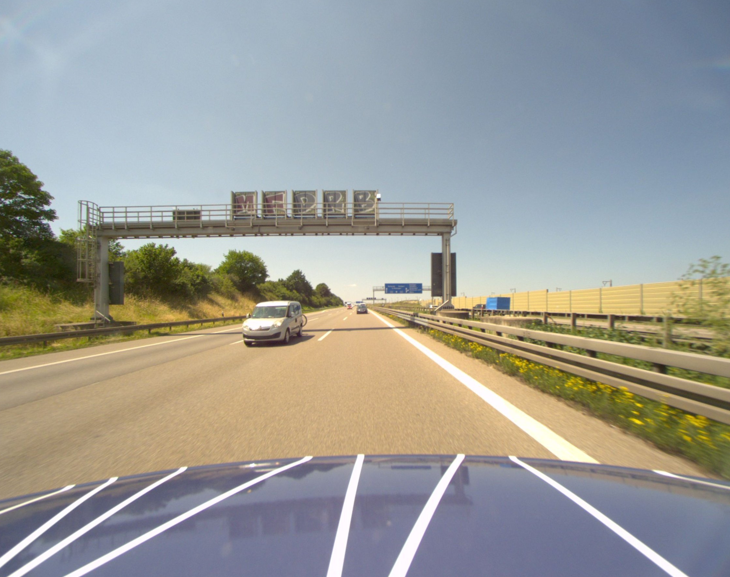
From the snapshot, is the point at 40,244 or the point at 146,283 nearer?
the point at 40,244

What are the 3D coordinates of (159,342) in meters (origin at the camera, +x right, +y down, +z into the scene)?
(-10.77, 2.84, 15.16)

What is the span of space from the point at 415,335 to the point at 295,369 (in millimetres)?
7996

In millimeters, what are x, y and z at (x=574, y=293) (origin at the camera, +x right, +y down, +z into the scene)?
(27489, 750, 39256)

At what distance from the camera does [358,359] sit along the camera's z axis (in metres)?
8.85

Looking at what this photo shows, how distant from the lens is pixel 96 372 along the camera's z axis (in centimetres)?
797

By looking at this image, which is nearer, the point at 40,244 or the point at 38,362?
the point at 38,362

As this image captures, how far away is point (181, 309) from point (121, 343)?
15.9 meters

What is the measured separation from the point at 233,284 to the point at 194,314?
22.2m

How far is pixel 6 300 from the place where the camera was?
624 inches

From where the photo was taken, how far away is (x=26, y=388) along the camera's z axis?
6503 mm

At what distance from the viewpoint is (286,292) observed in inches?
2789

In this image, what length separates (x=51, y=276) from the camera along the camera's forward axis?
20189 mm

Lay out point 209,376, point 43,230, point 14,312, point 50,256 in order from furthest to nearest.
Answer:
point 43,230, point 50,256, point 14,312, point 209,376

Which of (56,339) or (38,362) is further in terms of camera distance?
(56,339)

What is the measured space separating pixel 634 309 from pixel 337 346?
34349 millimetres

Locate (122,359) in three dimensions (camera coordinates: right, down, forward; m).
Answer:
(-8.58, 2.51, 10.19)

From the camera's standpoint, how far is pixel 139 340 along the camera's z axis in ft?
52.5

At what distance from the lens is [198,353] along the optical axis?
427 inches

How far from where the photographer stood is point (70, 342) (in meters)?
14.7

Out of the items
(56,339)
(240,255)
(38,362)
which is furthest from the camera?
(240,255)

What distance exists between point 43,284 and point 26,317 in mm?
4994

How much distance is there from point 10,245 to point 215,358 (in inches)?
799
